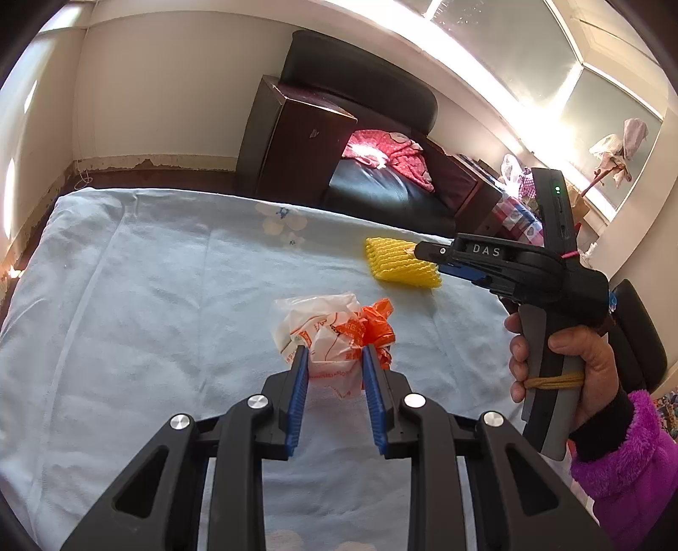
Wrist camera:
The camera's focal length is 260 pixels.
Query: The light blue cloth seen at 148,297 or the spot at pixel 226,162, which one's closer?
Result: the light blue cloth seen at 148,297
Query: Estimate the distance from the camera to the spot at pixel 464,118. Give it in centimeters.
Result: roughly 127.8 cm
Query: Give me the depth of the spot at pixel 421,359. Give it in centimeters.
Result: roughly 20.3 cm
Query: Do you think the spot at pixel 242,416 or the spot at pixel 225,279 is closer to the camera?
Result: the spot at pixel 242,416
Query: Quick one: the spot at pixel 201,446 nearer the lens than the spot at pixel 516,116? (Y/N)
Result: Y
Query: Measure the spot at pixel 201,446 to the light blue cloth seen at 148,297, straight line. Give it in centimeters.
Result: roughly 12.2 cm
